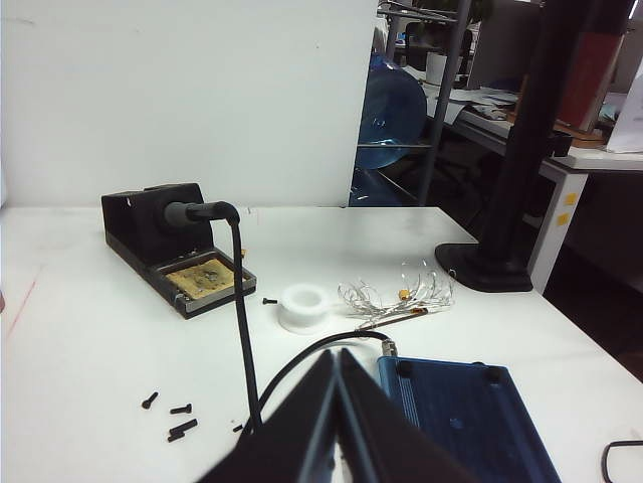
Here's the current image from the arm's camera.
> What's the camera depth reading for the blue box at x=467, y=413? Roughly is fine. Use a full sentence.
The image puts the blue box at x=467, y=413 at a depth of 28 cm.
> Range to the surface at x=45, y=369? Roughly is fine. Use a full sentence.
In camera coordinates, the surface at x=45, y=369 has a depth of 32 cm.
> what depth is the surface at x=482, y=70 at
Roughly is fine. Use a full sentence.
The camera is separated from the surface at x=482, y=70 by 135 cm.
